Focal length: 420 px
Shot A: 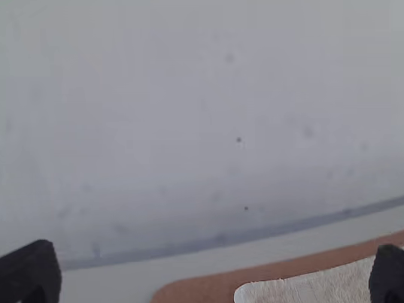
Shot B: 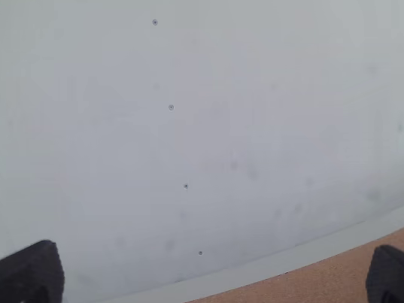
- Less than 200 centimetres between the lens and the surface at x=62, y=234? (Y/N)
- Y.
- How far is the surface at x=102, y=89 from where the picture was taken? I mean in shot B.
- Approximately 64.5 centimetres.
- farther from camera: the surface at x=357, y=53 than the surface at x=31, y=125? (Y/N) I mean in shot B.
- Y.
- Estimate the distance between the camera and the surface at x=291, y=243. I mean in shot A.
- The surface at x=291, y=243 sits about 47.5 centimetres away.
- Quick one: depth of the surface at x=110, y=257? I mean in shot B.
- Estimated at 73.6 centimetres.
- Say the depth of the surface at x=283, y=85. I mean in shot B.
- The camera is 72.5 centimetres from the surface at x=283, y=85.
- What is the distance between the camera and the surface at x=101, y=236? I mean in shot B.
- I'd say 72.0 centimetres.
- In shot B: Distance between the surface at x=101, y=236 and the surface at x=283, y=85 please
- Just about 42.7 centimetres.
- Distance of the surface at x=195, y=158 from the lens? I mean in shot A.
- Maybe 57.0 centimetres.
